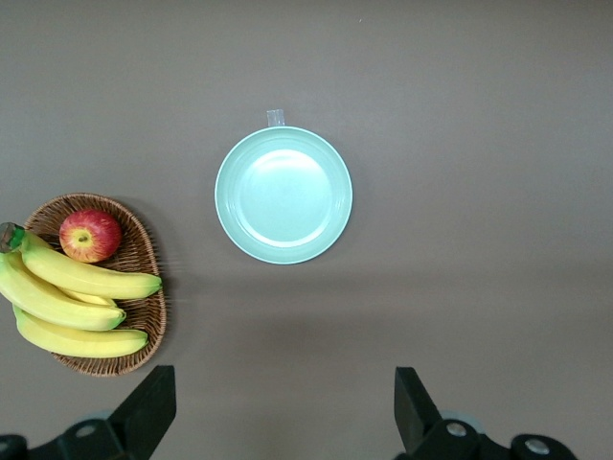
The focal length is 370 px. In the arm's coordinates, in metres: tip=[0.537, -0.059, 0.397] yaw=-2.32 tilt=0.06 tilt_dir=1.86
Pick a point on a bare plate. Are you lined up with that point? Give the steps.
Bare plate: at (284, 195)
Spot straight below the gripper: (310, 239)
Gap right in the picture ≈ -0.037 m
Gap up in the picture ≈ 0.066 m
Picture right, in the arm's axes = (cos(yaw), sin(yaw)) = (cos(-2.32), sin(-2.32)) = (-0.681, -0.732)
Picture up, in the arm's axes = (-sin(yaw), cos(yaw)) = (0.732, -0.681)
Move = gap right × picture right + gap up × picture up = -0.037 × (-0.681, -0.732) + 0.066 × (0.732, -0.681) = (0.074, -0.018) m
Target = tip + move = (0.537, -0.059) + (0.074, -0.018) = (0.611, -0.077) m
Distance to move = √(0.074² + (-0.018)²) = 0.076 m
Lined up (within 0.02 m)? 0.076 ≥ 0.02, so no
